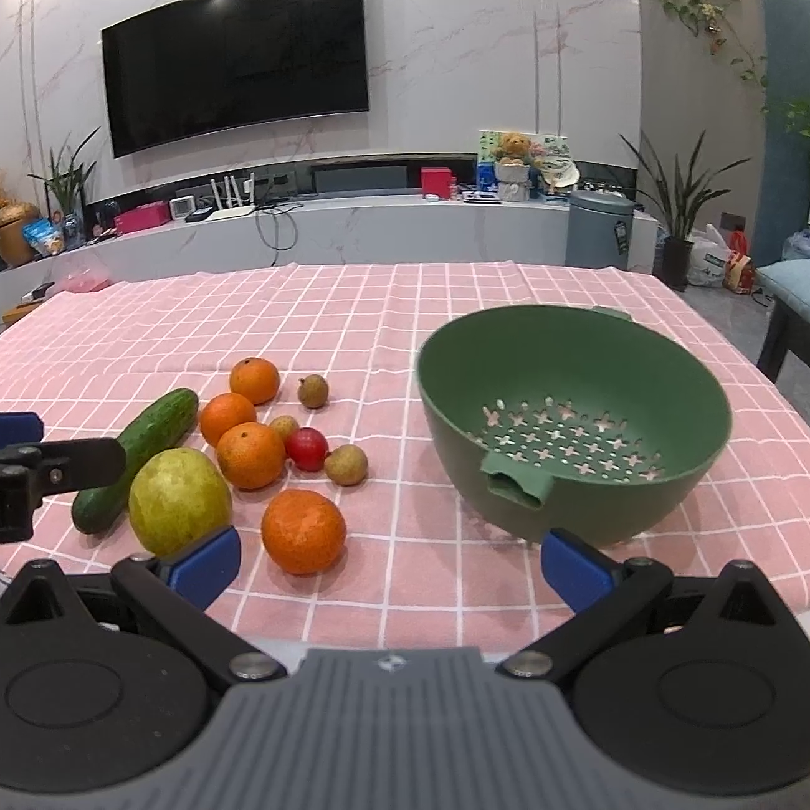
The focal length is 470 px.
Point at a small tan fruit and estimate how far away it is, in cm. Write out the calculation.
Location: (345, 465)
Opposite edges: (333, 451), (362, 480)
Apparent size = √((362 - 333)² + (480 - 451)²) = 41 px
Real size ≈ 2.6 cm
Distance = focal length · real size / apparent size = 470 · 2.6 / 41 = 29.8 cm
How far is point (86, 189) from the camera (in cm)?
185.9
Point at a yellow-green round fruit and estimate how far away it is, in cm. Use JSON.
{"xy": [179, 496], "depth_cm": 21.9}
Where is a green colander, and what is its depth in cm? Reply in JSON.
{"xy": [567, 417], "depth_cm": 34.4}
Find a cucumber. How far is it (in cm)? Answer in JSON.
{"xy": [158, 428], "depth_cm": 31.6}
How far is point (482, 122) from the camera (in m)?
1.67
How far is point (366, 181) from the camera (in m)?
1.89
